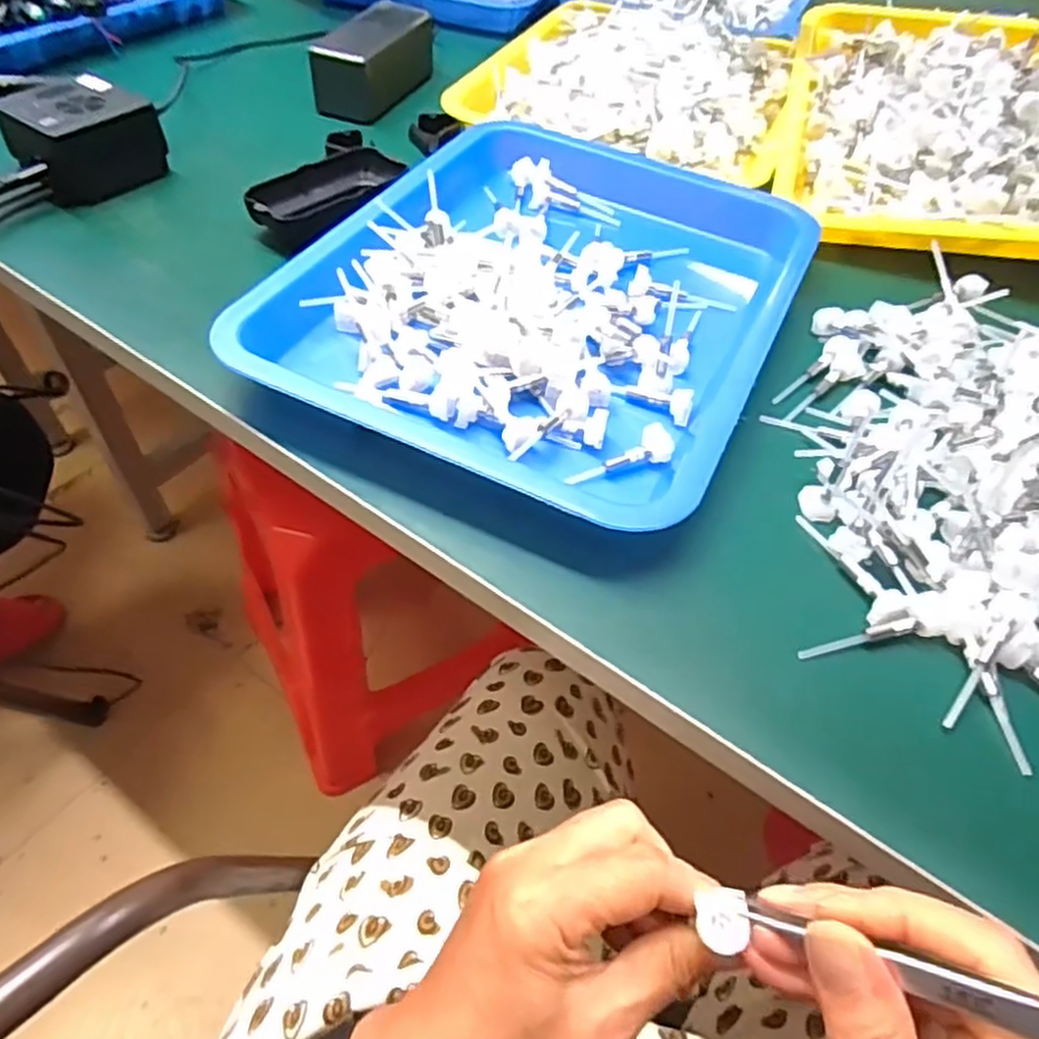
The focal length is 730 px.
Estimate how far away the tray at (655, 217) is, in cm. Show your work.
Edges: (222, 310), (695, 509)
Real size ~ 30.9 cm
Size in the image = sqrt((695 - 222)**2 + (509 - 310)**2) = 513 px
Distance from the camera = focal length * real size / size in the image = 730 * 30.9 / 513 = 44.0 cm
